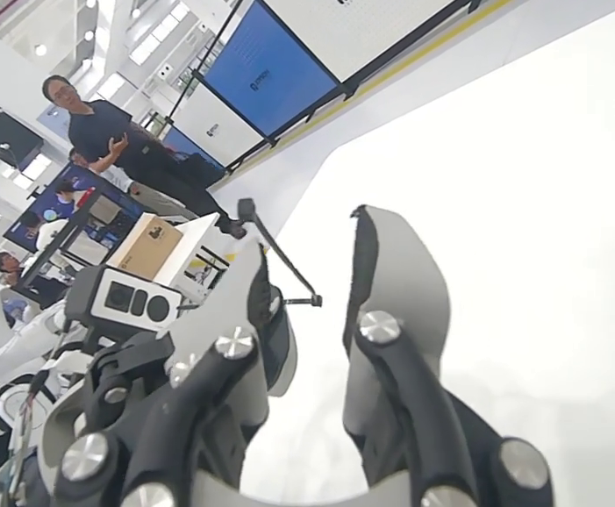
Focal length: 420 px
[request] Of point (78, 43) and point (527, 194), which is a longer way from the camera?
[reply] point (78, 43)
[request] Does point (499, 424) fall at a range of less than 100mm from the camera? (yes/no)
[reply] no
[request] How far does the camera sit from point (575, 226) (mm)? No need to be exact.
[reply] 249
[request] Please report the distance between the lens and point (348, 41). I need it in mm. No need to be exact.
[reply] 2711
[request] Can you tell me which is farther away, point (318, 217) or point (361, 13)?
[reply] point (361, 13)
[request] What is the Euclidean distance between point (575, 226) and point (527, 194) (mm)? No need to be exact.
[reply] 55
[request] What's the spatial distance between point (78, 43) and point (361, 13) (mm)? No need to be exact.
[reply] 4648
